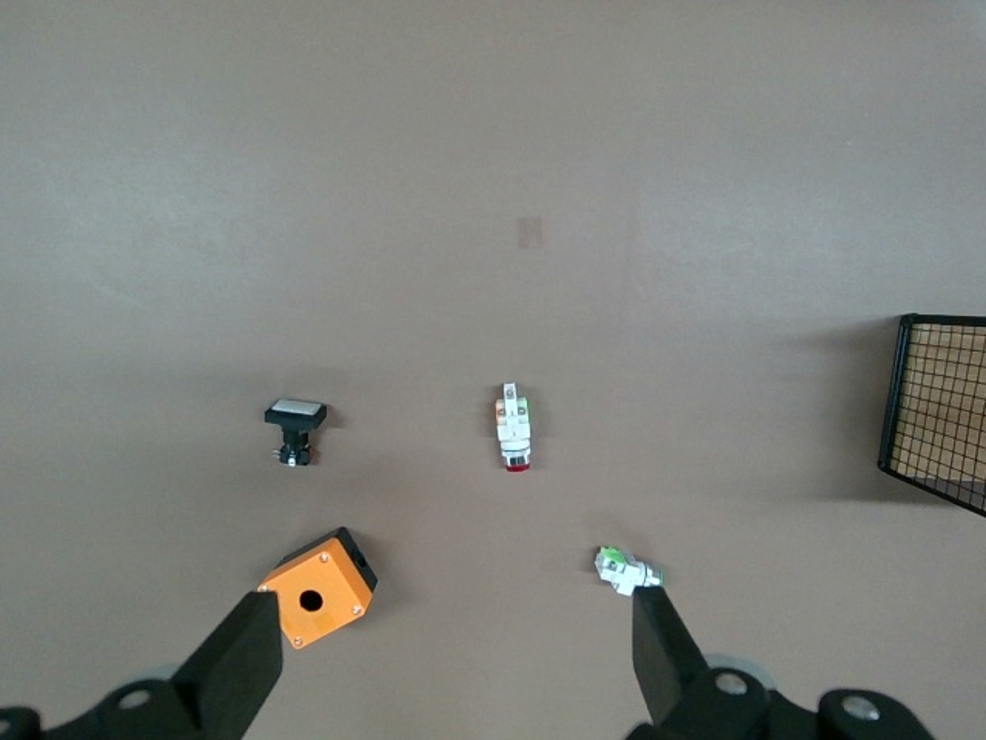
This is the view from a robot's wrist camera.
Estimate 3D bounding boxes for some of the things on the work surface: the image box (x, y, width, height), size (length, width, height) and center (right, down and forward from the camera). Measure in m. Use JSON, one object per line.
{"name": "white electrical connector", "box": [496, 382, 36, 90], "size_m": [0.077, 0.029, 0.036], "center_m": [0.020, 0.053, 0.569]}

